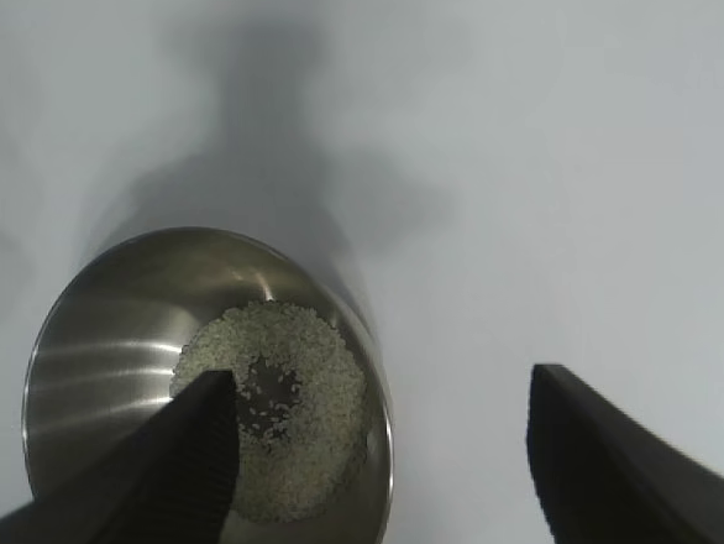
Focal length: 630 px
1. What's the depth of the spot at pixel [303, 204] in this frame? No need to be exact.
Looks like 0.40m.
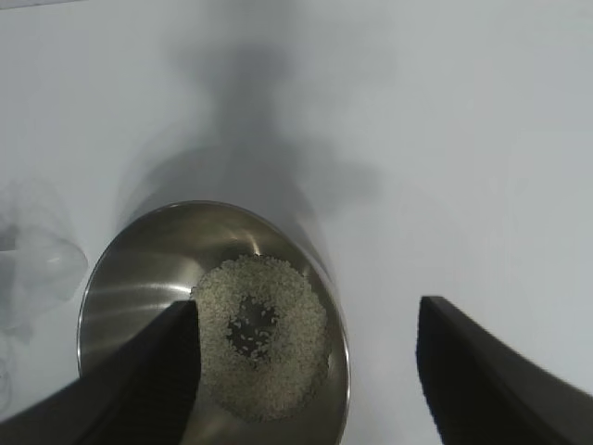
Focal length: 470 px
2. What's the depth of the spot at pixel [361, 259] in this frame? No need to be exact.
Looks like 0.37m.
